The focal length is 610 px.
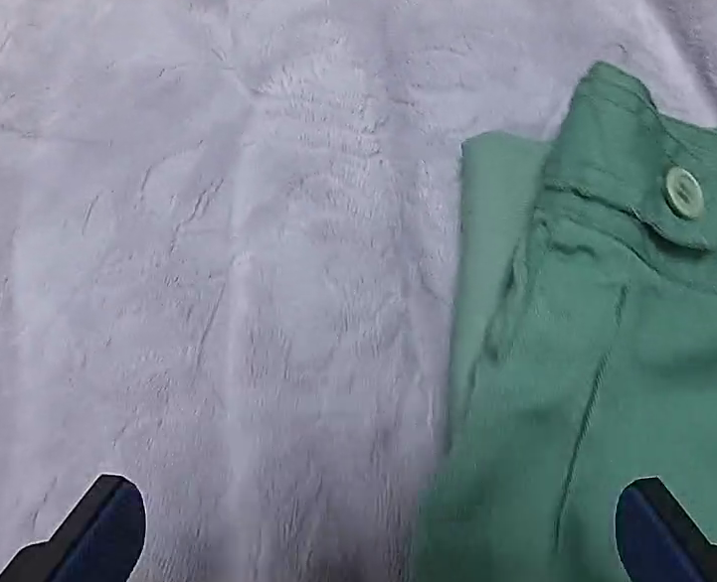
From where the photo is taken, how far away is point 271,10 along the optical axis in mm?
214

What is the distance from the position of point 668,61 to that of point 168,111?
192 mm

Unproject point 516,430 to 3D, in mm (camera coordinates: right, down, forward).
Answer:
(41, 36, 152)

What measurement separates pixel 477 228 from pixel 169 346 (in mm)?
102

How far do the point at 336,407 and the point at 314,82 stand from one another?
0.109 meters

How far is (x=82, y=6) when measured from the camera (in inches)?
10.07

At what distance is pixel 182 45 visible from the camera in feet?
0.766

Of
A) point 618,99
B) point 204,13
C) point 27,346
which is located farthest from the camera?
point 204,13

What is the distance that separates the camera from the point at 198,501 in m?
0.170

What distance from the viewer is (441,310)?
0.579 ft

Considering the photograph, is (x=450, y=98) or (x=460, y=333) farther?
(x=450, y=98)

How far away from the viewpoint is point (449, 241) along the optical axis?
0.182 meters

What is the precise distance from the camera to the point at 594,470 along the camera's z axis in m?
0.146

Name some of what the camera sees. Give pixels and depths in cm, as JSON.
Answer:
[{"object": "lilac blanket", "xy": [129, 186], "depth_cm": 21.3}]

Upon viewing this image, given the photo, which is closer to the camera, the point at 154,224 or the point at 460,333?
the point at 460,333

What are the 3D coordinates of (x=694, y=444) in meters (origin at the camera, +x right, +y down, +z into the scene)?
(0.092, 0.042, 0.145)

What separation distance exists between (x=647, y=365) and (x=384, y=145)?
10.5cm

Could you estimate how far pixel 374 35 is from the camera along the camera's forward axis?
0.680 ft
